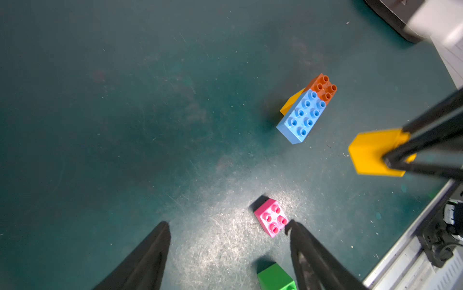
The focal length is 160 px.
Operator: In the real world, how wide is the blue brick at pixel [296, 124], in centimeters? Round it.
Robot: 3 centimeters.
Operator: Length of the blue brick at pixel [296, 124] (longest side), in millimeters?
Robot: 63 millimeters.
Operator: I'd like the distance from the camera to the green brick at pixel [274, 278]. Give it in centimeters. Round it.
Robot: 20 centimeters.
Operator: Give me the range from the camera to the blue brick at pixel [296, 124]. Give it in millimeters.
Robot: 188 millimeters.
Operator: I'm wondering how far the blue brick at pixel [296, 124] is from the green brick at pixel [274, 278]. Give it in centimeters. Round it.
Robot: 18 centimeters.
